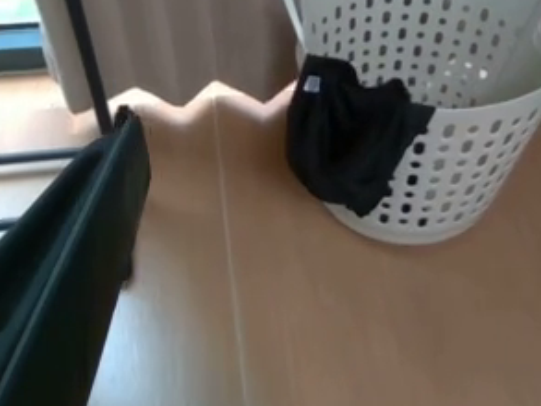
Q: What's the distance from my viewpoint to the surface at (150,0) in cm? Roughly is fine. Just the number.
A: 103
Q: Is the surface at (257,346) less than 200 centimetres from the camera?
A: Yep
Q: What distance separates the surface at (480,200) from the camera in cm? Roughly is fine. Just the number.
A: 92
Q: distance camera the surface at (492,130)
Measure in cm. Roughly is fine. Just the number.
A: 78
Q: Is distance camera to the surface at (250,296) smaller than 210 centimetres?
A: Yep
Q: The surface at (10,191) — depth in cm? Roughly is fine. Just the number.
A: 107
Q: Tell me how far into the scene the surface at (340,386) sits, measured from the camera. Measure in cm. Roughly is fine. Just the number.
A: 82
